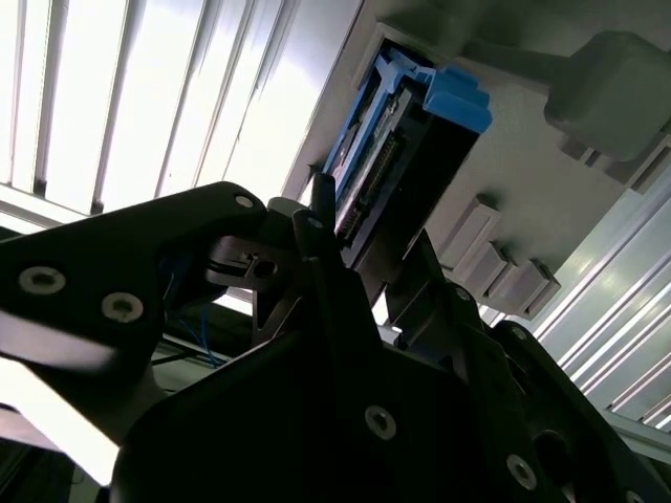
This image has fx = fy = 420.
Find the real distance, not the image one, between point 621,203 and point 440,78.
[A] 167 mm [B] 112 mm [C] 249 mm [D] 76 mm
[C]
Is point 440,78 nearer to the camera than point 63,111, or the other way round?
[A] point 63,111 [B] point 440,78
[B]
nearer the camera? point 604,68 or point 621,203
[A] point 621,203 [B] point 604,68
[B]
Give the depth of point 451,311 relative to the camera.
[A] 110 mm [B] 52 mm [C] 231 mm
[A]
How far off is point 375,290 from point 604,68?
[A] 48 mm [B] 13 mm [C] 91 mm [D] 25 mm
[C]
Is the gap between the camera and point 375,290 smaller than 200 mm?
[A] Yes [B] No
[A]
